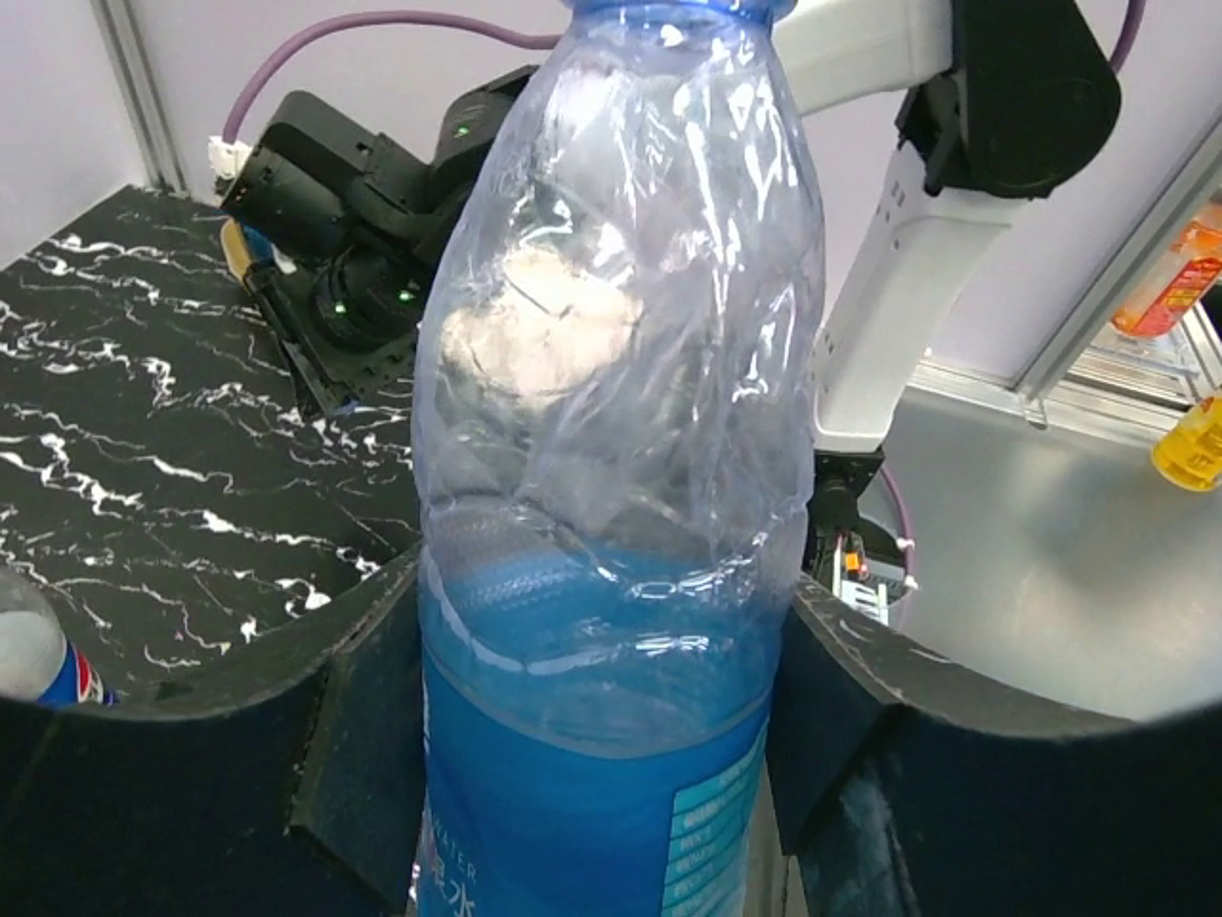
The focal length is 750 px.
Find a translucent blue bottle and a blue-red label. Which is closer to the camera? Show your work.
Translucent blue bottle: pixel (617, 386), depth: about 8.9 cm
Blue-red label: pixel (79, 682), depth: about 36.0 cm
Comparison: 8.9 < 36.0
Closer: translucent blue bottle
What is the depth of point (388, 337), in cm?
44.4
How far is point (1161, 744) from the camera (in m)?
0.043
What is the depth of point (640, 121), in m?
0.090
